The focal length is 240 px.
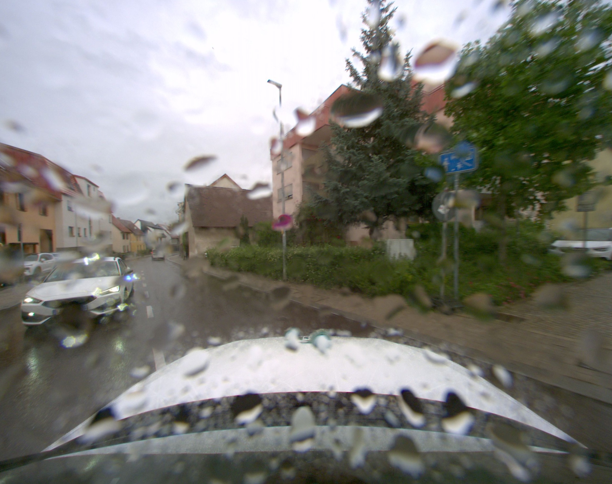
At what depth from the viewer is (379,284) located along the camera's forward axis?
20.6ft

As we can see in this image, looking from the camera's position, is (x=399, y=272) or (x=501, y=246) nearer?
(x=399, y=272)

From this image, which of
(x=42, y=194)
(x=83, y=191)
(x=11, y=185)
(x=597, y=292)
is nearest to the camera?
(x=597, y=292)

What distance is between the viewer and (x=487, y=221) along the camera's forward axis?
1466cm

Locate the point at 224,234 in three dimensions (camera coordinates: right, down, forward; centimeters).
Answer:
(-969, -87, 2888)

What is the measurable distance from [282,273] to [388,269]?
17.7ft

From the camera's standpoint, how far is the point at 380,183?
791cm

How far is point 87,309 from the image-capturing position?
5.59 metres

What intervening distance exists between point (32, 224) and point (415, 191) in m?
30.0

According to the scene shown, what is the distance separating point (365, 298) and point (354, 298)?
0.31 meters

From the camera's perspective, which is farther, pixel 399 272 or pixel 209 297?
pixel 209 297

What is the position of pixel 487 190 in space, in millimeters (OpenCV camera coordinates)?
(4801, -1341, 6415)

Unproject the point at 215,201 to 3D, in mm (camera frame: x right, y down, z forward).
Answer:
(-11445, -4960, 30386)

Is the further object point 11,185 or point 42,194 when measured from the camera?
point 42,194

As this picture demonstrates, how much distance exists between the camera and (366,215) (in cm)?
971

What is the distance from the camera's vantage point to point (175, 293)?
8.68 meters

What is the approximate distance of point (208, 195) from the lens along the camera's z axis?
30.6 metres

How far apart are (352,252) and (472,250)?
397 cm

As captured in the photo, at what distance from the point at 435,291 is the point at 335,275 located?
3060 mm

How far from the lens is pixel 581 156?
6.42 meters

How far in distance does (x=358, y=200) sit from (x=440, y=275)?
3.80 metres

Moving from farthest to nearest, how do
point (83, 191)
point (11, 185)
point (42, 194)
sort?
point (83, 191)
point (42, 194)
point (11, 185)

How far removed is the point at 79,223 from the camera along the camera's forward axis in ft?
97.6
